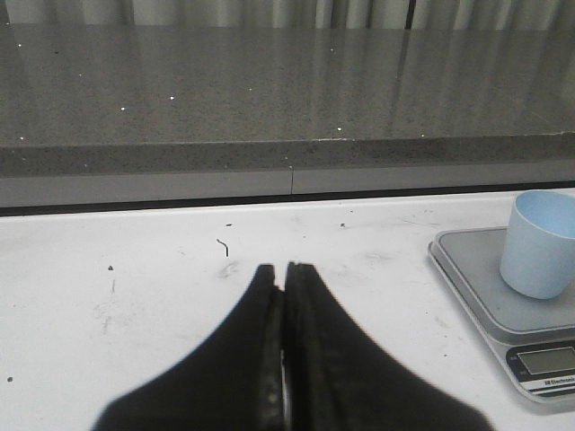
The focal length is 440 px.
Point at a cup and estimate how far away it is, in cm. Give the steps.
Location: (537, 260)
Opposite edges: (537, 190), (537, 298)
Span in the image = 298 − 190 = 108 px
Physical span ≈ 10.0 cm
Depth = focal length × physical span / span in the image = 440 × 10.0 / 108 = 40.7 cm
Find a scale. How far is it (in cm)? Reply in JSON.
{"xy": [527, 331], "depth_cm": 38.7}
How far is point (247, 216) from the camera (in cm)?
57.6
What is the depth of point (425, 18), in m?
1.13
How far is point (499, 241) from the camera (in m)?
0.49
